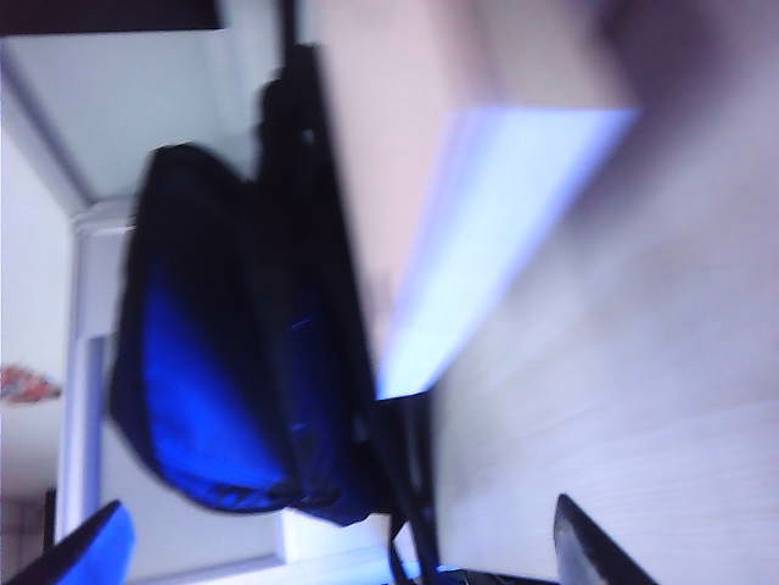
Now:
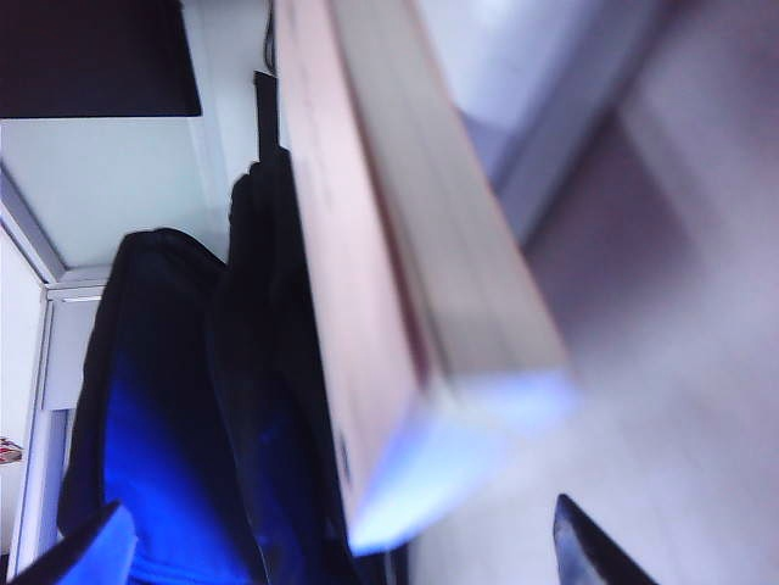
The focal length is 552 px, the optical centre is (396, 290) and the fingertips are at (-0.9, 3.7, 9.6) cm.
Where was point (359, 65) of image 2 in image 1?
out of view
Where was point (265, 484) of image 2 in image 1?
[298, 374]
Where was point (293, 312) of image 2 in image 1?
[321, 206]
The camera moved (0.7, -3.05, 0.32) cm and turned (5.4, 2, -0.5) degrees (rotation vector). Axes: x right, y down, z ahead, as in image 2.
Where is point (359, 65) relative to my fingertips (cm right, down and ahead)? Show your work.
Same point in image 1: out of view, so can't triangulate
Depth ≈ 11.1 cm
Right of the camera = (x - centre x) * depth / focal length = (359 - 396) * 11.1 / 552 = -0.7 cm
Down from the camera = (y - centre y) * depth / focal length = (65 - 290) * 11.1 / 552 = -4.5 cm
From the fingertips = (right, down, depth) - fingertips = (-0.7, -4.5, 11.1) - (-0.9, 3.7, 9.6) = (0.2, -8.2, 1.5) cm
Between the fingers? no
